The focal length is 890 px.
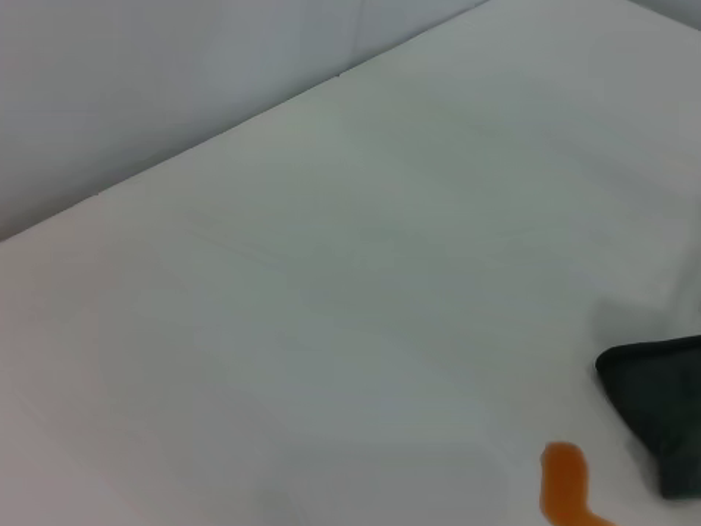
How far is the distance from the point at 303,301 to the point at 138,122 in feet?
0.475

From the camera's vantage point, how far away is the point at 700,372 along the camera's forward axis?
45.9cm

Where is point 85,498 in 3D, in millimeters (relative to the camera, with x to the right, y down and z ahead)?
(-104, 93, 356)

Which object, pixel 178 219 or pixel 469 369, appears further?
pixel 178 219

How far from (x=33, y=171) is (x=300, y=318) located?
15.6cm

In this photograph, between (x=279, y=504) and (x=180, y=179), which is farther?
(x=180, y=179)

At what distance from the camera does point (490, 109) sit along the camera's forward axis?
66.4 cm

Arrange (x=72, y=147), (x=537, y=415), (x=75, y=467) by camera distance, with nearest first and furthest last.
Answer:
(x=75, y=467) < (x=537, y=415) < (x=72, y=147)

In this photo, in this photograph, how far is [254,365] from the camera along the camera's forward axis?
0.425 meters

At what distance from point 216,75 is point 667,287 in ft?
0.986

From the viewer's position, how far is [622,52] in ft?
2.599

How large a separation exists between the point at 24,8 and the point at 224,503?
0.766ft

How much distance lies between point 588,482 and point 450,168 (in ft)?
0.812

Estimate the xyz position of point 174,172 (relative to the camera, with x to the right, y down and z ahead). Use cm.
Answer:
(-10.3, -5.3, 52.7)

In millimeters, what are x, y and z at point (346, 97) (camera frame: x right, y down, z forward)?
(-3, -117, 635)

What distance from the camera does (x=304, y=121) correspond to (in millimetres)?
600

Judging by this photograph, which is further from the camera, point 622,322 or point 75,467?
point 622,322

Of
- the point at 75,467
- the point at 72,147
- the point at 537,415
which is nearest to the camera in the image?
the point at 75,467

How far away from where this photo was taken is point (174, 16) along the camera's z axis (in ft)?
1.589

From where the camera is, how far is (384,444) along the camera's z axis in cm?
40.4

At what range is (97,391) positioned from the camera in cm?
39.7

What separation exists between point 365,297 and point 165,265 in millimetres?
106

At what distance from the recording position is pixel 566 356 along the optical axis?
0.473 meters
